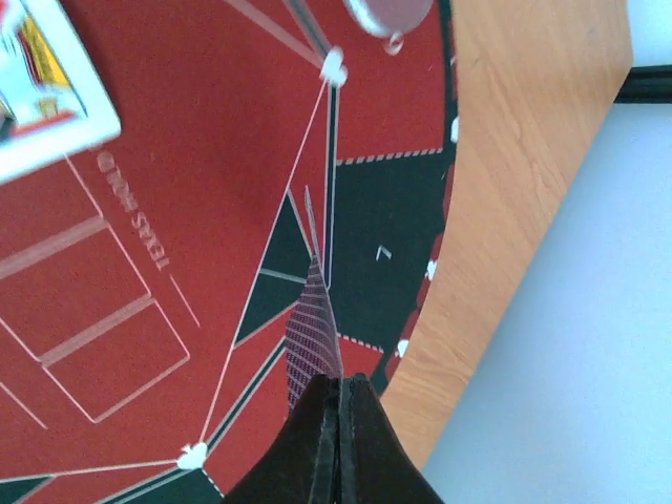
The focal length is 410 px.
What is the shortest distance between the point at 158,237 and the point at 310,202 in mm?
76

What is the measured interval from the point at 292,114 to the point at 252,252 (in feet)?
0.22

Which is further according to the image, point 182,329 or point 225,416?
point 225,416

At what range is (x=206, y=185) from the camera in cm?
17.4

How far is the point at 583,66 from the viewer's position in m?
0.36

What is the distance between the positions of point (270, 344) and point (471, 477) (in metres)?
0.29

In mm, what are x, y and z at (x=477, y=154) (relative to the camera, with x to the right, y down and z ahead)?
(102, -69, 296)

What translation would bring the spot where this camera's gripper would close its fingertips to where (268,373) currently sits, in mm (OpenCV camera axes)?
(-38, 34, 126)

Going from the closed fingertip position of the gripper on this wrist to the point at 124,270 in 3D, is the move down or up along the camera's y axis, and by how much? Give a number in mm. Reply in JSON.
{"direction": "up", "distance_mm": 25}

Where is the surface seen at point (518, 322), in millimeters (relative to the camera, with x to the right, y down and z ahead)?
(193, 77, 433)

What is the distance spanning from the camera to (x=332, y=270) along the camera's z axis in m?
0.23

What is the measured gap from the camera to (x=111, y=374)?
0.17 meters

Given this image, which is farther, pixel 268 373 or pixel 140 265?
pixel 268 373

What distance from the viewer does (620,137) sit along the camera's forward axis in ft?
1.53

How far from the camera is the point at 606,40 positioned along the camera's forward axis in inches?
14.94

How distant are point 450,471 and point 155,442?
1.044 ft

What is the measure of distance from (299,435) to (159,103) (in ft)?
0.45

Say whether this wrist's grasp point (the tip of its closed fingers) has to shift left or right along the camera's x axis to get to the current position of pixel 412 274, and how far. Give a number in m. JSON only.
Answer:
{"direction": "right", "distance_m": 0.051}

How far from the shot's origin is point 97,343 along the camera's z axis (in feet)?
0.53

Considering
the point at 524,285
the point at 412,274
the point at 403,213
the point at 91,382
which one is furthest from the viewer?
the point at 524,285

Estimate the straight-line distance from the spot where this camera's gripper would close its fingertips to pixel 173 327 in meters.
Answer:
0.11

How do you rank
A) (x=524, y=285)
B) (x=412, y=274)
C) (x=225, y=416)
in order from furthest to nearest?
(x=524, y=285), (x=412, y=274), (x=225, y=416)

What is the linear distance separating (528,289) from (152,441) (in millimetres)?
392

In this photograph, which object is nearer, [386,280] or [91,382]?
[91,382]

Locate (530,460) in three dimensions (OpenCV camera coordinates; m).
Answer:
(0.177, 0.191, 0.369)

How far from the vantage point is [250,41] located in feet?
0.56

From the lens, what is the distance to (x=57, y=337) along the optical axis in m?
0.15
